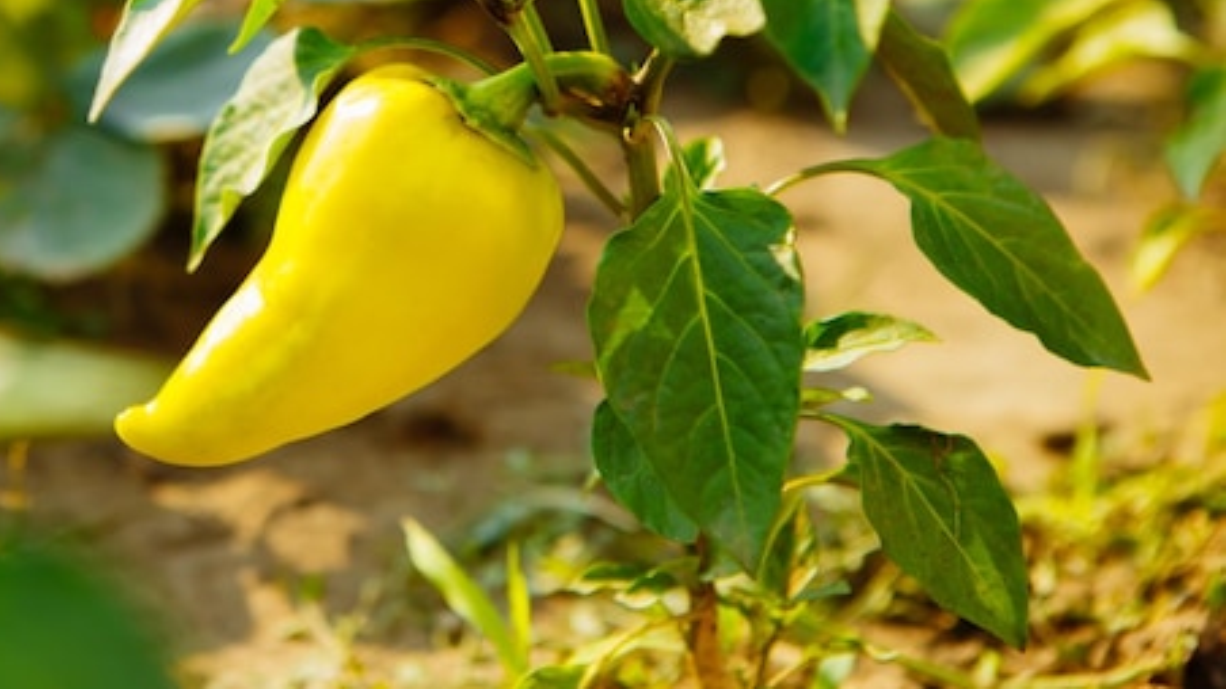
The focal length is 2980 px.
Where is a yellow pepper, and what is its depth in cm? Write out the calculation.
Pixel: (362, 278)
Edge pixels: (172, 462), (497, 142)
Apparent size = √((497 - 172)² + (462 - 142)²) = 456 px
Real size ≈ 10.4 cm
Distance = focal length · real size / apparent size = 2980 · 10.4 / 456 = 68.0 cm
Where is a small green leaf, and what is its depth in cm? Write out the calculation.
Pixel: (706, 351)
Edge pixels: (676, 166), (739, 560)
Apparent size = √((739 - 676)² + (560 - 166)²) = 399 px
Real size ≈ 8.7 cm
Distance = focal length · real size / apparent size = 2980 · 8.7 / 399 = 65.0 cm
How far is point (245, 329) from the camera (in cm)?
68.1
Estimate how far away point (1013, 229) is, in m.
0.690
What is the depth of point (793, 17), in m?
0.591
